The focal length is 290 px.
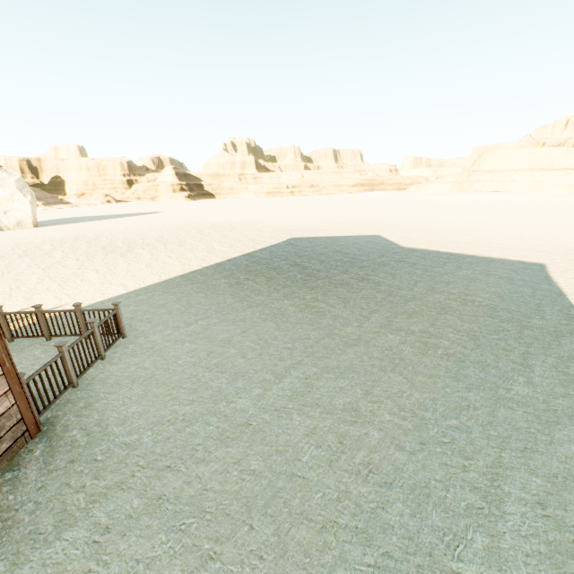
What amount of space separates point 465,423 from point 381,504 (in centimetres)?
214

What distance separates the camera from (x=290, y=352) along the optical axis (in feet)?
22.5

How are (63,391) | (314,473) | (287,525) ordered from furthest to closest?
1. (63,391)
2. (314,473)
3. (287,525)

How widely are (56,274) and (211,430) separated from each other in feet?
44.7

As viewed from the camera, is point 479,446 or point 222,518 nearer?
point 222,518

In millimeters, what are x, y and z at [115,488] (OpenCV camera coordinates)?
(-2301, 2698, 3846)

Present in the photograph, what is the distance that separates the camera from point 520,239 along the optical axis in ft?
61.1

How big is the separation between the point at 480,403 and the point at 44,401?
773 centimetres

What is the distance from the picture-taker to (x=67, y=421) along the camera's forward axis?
497 cm

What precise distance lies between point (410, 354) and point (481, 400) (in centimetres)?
165

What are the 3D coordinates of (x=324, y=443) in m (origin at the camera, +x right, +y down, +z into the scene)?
(0.57, 2.41, 4.42)

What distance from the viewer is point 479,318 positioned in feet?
27.0

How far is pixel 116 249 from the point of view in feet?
62.6

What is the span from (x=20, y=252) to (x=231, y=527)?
23.8m

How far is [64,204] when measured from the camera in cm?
6800

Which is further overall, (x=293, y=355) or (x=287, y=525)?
(x=293, y=355)

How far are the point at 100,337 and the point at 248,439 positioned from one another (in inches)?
175

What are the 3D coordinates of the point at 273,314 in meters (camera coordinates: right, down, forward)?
(-0.43, 0.85, 8.89)

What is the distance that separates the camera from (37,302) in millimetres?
10359

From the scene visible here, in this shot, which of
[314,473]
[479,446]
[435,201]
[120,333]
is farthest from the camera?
[435,201]

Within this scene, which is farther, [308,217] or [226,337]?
[308,217]

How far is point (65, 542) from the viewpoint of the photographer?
129 inches

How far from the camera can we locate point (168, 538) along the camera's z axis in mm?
3279
